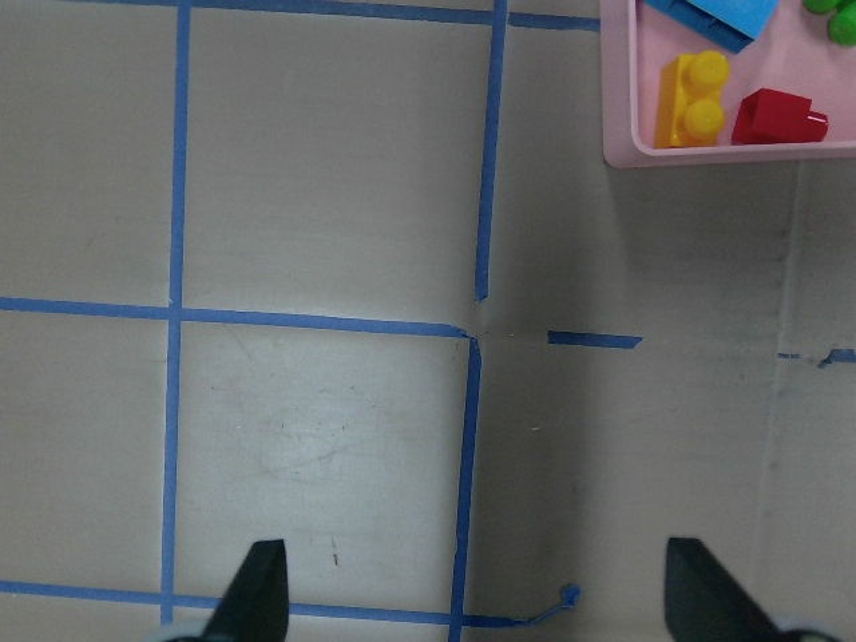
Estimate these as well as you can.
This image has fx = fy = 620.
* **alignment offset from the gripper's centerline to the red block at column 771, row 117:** 23 cm right and 17 cm up
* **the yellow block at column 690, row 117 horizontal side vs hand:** right
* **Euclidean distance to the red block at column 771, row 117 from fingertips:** 42 cm
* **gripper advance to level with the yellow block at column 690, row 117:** 28 cm
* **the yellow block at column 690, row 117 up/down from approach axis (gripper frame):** 17 cm up
